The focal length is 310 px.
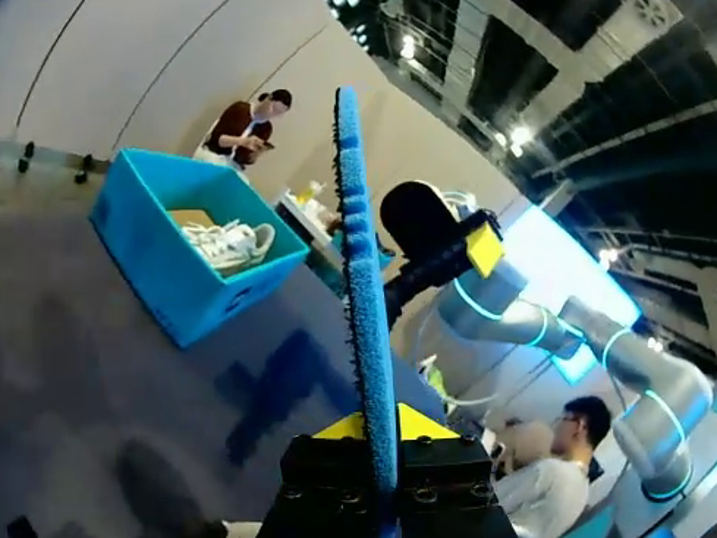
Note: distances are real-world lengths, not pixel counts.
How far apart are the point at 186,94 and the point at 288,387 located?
2081mm

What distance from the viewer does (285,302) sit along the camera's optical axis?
29.18 inches

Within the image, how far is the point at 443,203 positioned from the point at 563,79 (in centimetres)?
447.5

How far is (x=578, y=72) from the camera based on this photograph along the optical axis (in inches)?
102.15

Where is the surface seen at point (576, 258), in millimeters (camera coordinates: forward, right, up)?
(1594, 1357, 84)

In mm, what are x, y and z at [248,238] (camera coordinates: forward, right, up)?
(558, -207, 59)

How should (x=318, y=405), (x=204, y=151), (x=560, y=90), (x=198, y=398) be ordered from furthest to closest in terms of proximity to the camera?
(x=560, y=90) → (x=204, y=151) → (x=318, y=405) → (x=198, y=398)

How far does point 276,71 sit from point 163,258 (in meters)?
2.185

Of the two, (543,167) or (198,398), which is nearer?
(198,398)

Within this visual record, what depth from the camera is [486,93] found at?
4.504 metres

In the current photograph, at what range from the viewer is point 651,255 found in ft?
11.633

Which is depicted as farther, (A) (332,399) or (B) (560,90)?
(B) (560,90)

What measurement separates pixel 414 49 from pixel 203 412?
645.3cm

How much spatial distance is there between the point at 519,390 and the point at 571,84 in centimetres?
393.5

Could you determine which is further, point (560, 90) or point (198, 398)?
point (560, 90)

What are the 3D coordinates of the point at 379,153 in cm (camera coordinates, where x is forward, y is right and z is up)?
(244.9, 15.6, 96.2)

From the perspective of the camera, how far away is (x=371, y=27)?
4.719m

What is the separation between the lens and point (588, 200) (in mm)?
4326

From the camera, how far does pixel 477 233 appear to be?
0.707ft

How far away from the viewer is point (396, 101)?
7.852 ft

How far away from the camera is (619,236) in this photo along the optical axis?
410.5 cm

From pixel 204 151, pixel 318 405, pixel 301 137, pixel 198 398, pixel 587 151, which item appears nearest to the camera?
pixel 198 398

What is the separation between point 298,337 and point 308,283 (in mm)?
293
